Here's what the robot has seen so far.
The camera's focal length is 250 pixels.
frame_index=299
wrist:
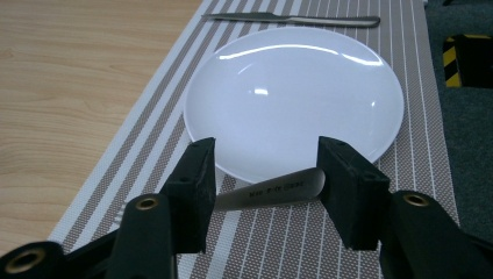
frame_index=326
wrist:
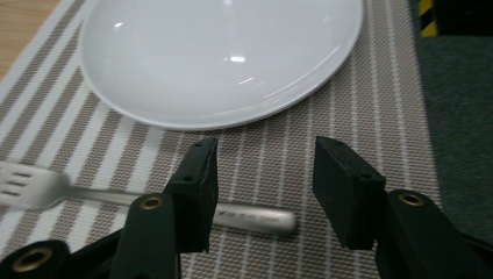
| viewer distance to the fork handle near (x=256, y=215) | 5.1 inches |
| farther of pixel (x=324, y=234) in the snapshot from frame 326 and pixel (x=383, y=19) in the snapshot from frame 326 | pixel (x=383, y=19) in the snapshot from frame 326 |
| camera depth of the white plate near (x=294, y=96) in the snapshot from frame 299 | 10.1 inches |
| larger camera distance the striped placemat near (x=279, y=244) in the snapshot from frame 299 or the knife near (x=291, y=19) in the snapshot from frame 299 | the knife |
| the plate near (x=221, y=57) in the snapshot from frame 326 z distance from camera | 7.2 inches |
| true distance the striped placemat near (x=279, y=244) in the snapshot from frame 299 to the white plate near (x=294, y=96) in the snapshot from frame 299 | 5.6 inches |
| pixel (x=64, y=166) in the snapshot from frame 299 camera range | 9.7 inches |
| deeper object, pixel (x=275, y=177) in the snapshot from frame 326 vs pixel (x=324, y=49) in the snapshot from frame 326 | pixel (x=324, y=49) in the snapshot from frame 326 |
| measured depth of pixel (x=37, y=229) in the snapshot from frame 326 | 5.5 inches |
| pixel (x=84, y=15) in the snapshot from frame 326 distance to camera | 8.9 inches |
